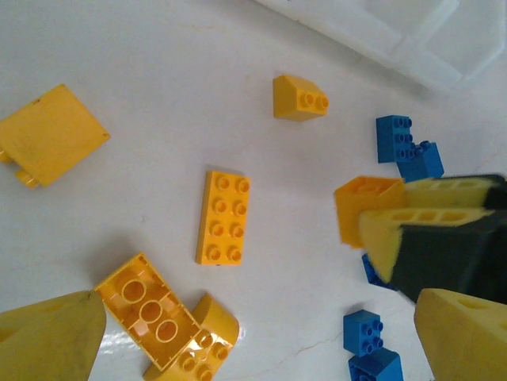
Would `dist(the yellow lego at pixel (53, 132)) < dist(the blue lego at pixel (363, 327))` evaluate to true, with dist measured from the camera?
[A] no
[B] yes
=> B
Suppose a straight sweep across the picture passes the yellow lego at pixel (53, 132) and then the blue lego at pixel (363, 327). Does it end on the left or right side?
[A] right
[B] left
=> A
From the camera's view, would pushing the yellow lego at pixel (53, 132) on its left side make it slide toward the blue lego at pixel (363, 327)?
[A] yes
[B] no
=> A
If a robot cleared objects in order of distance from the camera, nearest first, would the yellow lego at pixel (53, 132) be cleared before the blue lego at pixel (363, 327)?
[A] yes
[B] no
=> A
